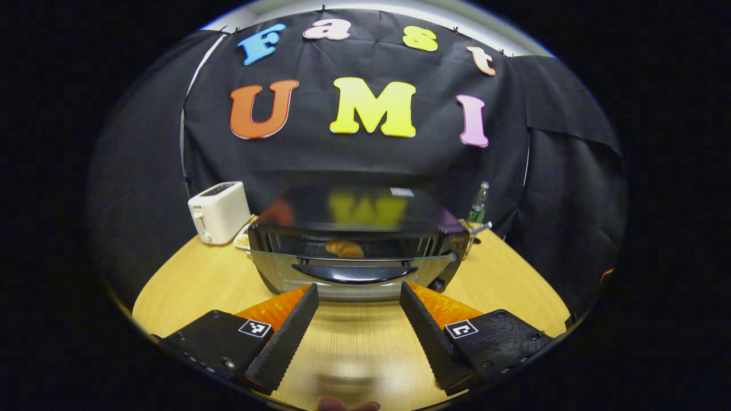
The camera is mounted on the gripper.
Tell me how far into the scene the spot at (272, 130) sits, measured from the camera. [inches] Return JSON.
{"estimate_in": 23.1}
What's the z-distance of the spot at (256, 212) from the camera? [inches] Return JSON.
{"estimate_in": 26.8}
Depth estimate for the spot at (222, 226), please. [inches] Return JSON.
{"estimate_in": 15.8}
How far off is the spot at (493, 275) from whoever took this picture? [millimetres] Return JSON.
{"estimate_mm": 351}
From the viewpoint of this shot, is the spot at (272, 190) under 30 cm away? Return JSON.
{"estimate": false}
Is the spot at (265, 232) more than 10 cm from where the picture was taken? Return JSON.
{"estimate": true}
